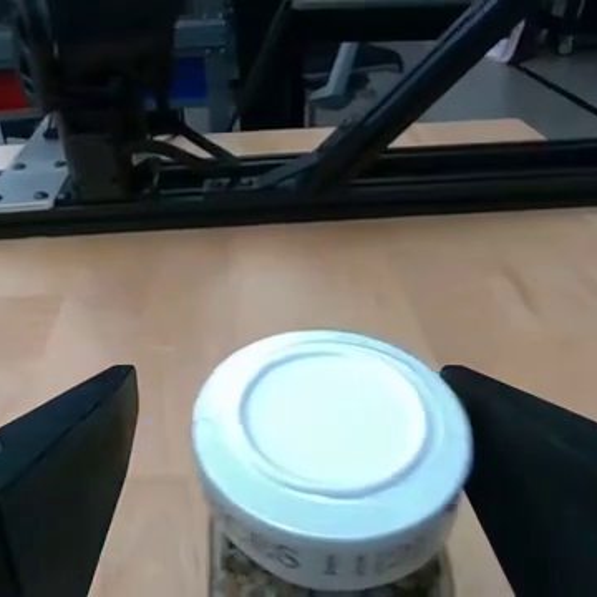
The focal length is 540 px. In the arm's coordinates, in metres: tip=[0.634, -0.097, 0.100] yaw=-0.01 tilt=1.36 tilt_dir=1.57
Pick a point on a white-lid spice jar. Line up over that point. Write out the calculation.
White-lid spice jar: at (334, 433)
Going straight down, the gripper lands: below the image
Gap right in the image ≈ 0.005 m
Gap up in the image ≈ -0.024 m (measured parallel to the ground, though from here the point appears above the landing spot)
Image right, in the arm's axes = (cos(yaw), sin(yaw)) = (cos(-0.01), sin(-0.01)) = (1.000, -0.010)
Image up, in the arm's axes = (-sin(yaw), cos(yaw)) = (0.010, 1.000)
Move = gap right * image right + gap up * image up = 0.005 * (1.000, -0.010) + (-0.024) * (0.010, 1.000) = (0.005, -0.024) m
Target = tip + move = (0.634, -0.097) + (0.005, -0.024) = (0.639, -0.121) m
Distance to move = sqrt(0.005^2 + (-0.024)^2) = 0.025 m
Lined up already (within 0.02 m)? 0.025 >= 0.02, so no
